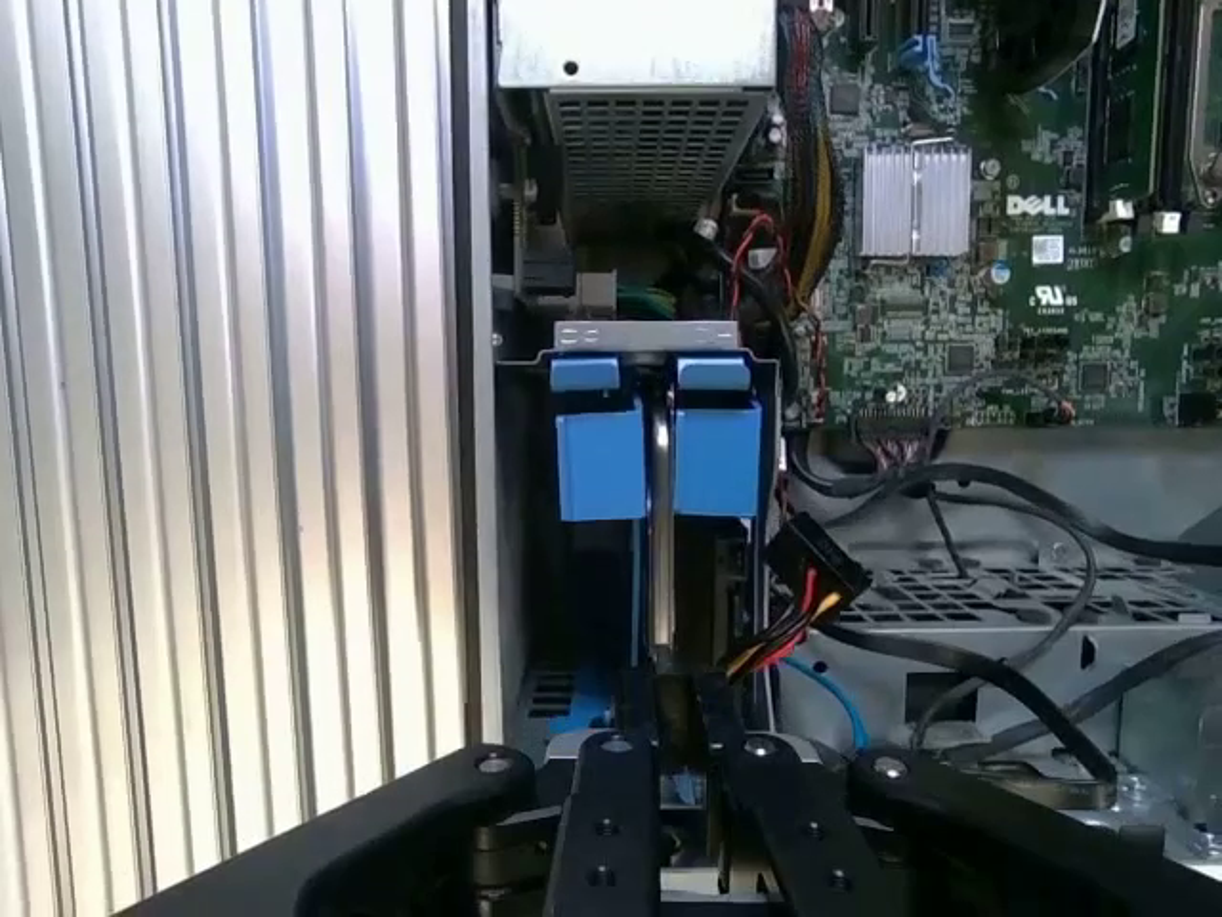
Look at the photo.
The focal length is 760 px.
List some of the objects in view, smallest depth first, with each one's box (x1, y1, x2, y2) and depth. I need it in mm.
silver heat sink: [498, 0, 777, 237]; 177 mm
black power connector: [766, 514, 873, 609]; 179 mm
black cable: [941, 632, 1222, 766]; 228 mm
black cable: [706, 241, 800, 403]; 235 mm
black cable: [911, 495, 1098, 749]; 247 mm
black cable: [779, 8, 815, 273]; 250 mm
blue cable: [897, 34, 957, 97]; 292 mm
silver heat sink: [859, 143, 972, 258]; 306 mm
black cable: [922, 369, 1073, 462]; 314 mm
green motherboard: [815, 0, 1222, 426]; 319 mm
black cable: [787, 434, 888, 499]; 324 mm

